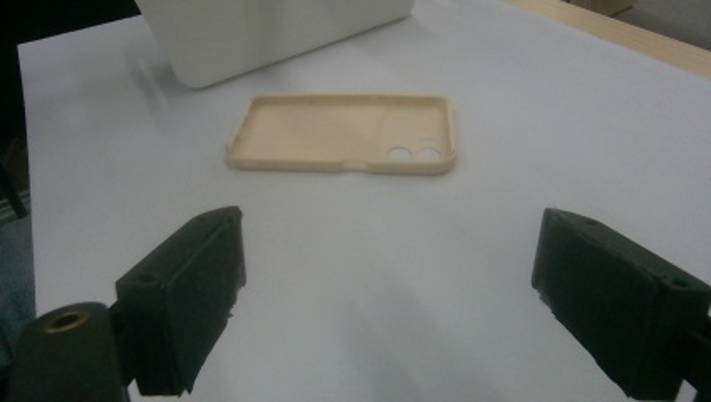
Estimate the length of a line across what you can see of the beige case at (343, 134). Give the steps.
Actual span ≈ 17.1 cm
Endpoints: (235, 134), (453, 134)
Span in the image = 453 - 235 = 218 px
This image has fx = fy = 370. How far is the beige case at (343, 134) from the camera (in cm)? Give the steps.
Distance = focal length · actual span / span in the image = 370 · 17.1 / 218 = 29.0 cm
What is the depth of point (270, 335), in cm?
18.8
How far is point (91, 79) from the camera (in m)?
0.367
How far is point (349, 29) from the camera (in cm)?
37.7
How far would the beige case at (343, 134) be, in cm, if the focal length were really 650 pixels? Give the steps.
Distance = focal length · actual span / span in the image = 650 · 17.1 / 218 = 51.0 cm
